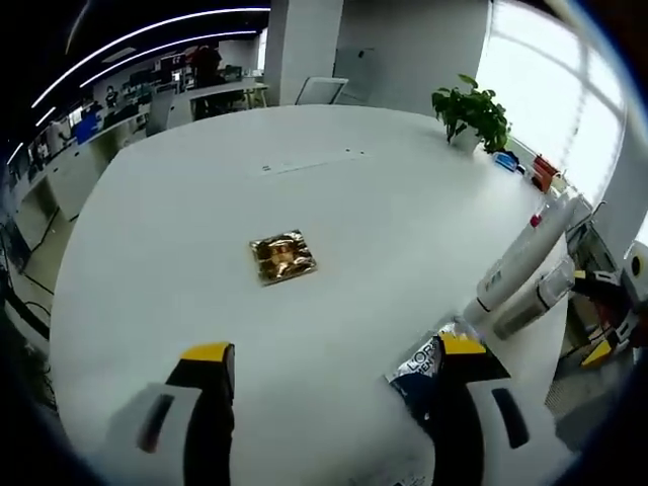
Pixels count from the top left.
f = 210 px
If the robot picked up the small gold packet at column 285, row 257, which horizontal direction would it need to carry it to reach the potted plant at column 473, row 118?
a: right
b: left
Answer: a
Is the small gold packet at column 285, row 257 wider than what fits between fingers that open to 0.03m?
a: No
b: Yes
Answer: b
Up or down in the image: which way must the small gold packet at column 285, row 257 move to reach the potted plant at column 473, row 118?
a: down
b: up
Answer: b
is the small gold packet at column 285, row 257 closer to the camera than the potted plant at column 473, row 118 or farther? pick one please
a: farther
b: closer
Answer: b
